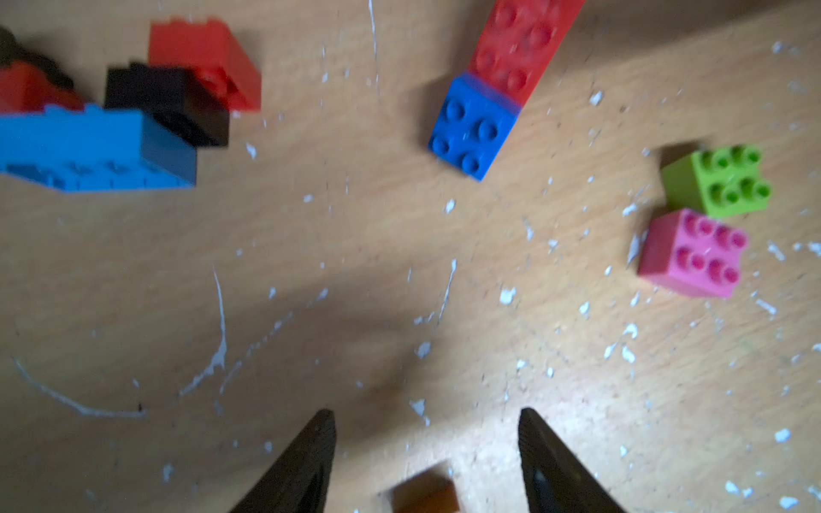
How far do I shift left or right to line up with the blue brick located at x=92, y=150, in cm? Answer in a sentence.

I'd say 13.1 cm left.

How far forward is the blue brick located at x=92, y=150, measured from the fingertips along where the gripper points, in cm? Tell me briefly.

5.9 cm forward.

